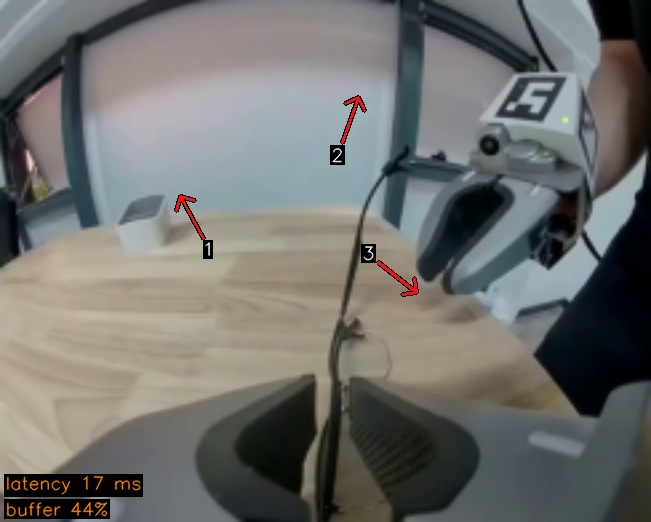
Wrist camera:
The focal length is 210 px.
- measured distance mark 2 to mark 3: 1.005 m
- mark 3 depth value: 0.243 m
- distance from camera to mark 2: 0.836 m
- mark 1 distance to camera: 0.933 m
